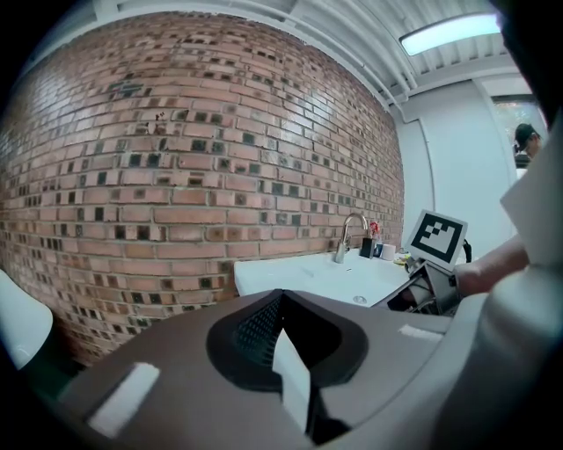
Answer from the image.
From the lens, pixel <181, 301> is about 38.1 cm away.
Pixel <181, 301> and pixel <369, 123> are 171.0 cm apart.
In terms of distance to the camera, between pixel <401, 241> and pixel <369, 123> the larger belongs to pixel <401, 241>.
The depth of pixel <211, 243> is 42.7 cm.
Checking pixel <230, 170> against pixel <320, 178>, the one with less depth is pixel <230, 170>.
